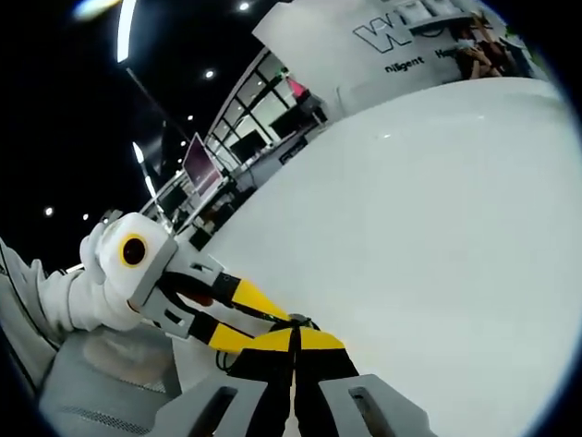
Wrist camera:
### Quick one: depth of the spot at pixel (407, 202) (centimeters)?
Looks like 18.0 cm.

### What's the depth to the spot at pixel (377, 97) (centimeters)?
Estimated at 174.2 cm.

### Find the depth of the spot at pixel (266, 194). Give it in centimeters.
Approximately 59.6 cm.

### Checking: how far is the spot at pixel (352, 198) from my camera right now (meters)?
Close to 0.259 m.

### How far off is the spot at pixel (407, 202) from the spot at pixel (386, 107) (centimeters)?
It's about 70.6 cm.

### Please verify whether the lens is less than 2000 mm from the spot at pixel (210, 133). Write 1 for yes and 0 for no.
0

